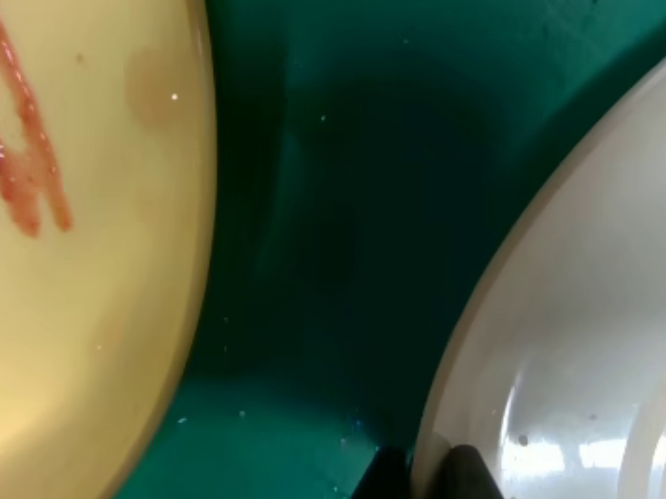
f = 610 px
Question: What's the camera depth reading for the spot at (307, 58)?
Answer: around 87 mm

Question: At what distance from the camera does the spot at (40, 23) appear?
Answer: around 83 mm

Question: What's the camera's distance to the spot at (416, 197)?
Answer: around 90 mm

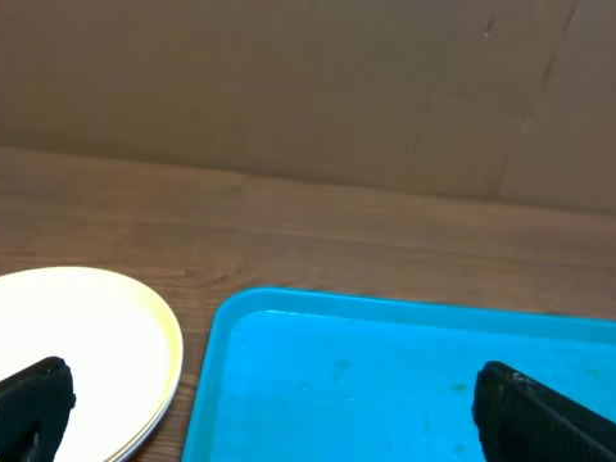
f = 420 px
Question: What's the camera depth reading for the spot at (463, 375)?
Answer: around 329 mm

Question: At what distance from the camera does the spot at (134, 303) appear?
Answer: around 316 mm

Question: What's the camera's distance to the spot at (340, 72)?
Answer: around 547 mm

